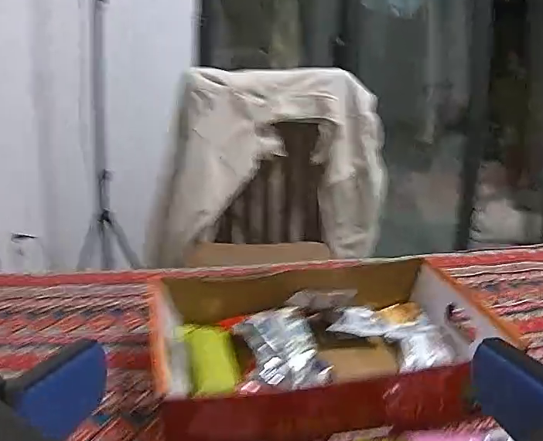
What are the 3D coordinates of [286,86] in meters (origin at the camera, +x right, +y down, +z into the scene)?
(0.036, -0.323, 1.373)

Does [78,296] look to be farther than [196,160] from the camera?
No

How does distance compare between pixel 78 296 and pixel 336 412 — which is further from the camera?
pixel 78 296

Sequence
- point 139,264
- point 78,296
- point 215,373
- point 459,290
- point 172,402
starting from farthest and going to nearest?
point 139,264
point 78,296
point 459,290
point 215,373
point 172,402

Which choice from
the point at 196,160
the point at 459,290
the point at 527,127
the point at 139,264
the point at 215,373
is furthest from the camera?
the point at 527,127

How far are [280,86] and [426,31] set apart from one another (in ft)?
3.61

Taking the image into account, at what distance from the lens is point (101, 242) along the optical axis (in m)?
1.86

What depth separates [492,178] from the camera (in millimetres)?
2779

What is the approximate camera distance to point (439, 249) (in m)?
2.49

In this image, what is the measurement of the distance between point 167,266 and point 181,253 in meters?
0.06

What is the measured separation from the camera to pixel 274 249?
142.5cm

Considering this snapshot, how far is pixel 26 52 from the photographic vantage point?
68.16 inches

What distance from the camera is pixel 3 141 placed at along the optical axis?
150.1cm

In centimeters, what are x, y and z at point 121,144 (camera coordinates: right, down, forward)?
(-51.2, -25.6, 191.9)

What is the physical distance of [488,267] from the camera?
2.635 ft

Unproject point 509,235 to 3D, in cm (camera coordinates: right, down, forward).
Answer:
(121.9, 8.5, 279.4)

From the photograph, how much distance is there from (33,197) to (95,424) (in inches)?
59.65

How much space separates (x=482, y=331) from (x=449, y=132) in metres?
1.94

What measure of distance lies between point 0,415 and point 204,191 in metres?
1.30

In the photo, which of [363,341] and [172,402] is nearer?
[172,402]

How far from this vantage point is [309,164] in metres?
1.43

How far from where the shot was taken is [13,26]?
1.55 meters

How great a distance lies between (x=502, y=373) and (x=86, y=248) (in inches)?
77.04
